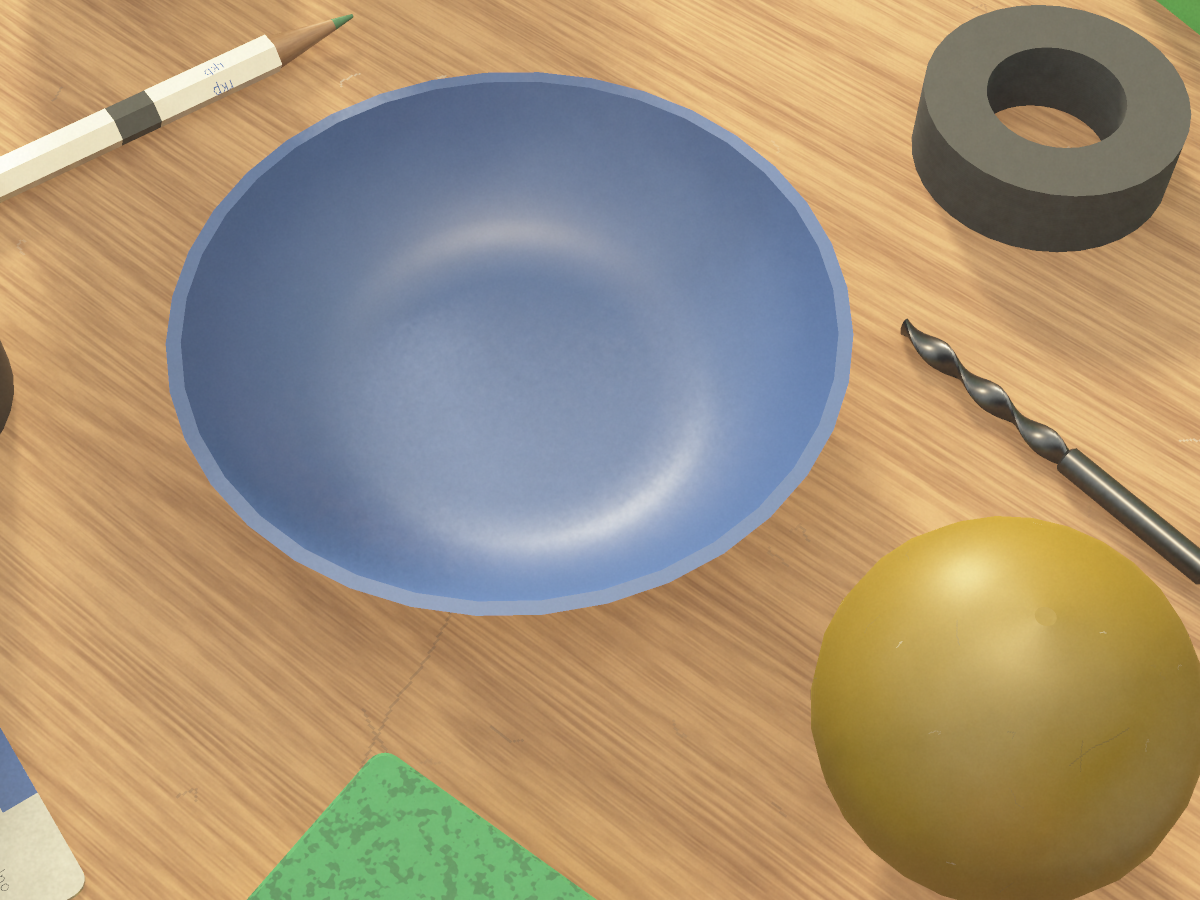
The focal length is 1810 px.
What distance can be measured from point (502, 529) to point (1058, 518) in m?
0.115

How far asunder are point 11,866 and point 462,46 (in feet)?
0.739

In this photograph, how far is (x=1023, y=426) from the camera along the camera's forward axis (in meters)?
0.381

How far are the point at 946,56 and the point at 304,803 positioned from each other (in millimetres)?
225

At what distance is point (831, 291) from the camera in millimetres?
372

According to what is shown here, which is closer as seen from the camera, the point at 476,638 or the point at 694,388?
the point at 476,638

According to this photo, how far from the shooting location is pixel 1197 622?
1.185 feet

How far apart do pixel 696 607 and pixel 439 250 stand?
0.104 m

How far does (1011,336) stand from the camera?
401mm

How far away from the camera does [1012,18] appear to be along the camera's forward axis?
43.0cm

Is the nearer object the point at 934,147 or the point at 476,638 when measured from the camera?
the point at 476,638

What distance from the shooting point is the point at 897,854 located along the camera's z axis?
0.300 meters

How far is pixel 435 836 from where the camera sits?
11.61 inches

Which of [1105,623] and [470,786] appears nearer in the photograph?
[1105,623]

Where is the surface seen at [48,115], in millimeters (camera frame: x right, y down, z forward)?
(-133, -80, 436)

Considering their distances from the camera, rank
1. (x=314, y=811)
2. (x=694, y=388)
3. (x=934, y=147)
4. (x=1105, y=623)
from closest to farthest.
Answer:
(x=1105, y=623), (x=314, y=811), (x=694, y=388), (x=934, y=147)

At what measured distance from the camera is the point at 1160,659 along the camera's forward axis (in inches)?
11.37

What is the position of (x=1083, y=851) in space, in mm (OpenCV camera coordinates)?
(76, 63, 286)

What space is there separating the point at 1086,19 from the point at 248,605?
23.8 cm

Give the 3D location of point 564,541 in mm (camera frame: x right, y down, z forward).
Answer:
(-7, 18, 364)

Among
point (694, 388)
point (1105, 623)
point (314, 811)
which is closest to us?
point (1105, 623)

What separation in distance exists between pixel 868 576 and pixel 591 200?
13.3cm

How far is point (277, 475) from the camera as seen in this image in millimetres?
361
